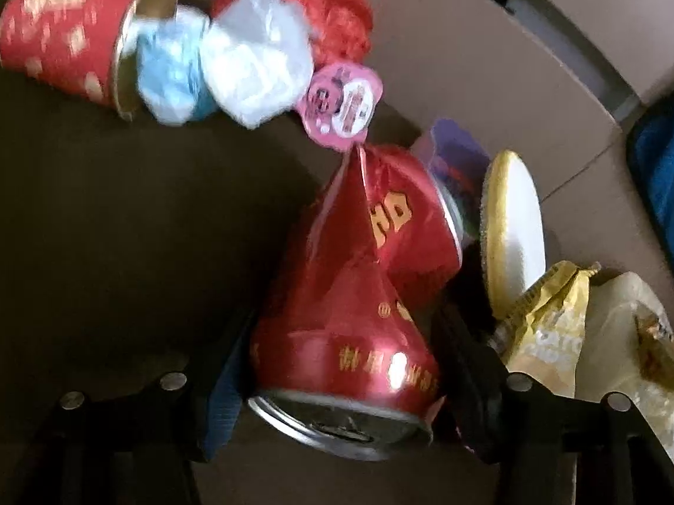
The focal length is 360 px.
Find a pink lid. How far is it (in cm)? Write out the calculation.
Pixel: (341, 104)
Opposite edges: (321, 146), (354, 62)
Span in the image = sqrt((354 - 321)^2 + (146 - 62)^2) = 90 px
True span ≈ 5.3 cm
Depth = focal length * true span / span in the image = 360 * 5.3 / 90 = 21.2 cm
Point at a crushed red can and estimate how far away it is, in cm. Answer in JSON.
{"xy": [362, 289], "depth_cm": 8.7}
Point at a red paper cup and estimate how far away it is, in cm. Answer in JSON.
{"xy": [68, 40], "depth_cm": 10.4}
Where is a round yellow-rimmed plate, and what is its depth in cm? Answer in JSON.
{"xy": [515, 225], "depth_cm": 17.0}
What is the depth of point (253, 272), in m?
0.144
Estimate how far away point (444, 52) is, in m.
0.237
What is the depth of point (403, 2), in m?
0.219
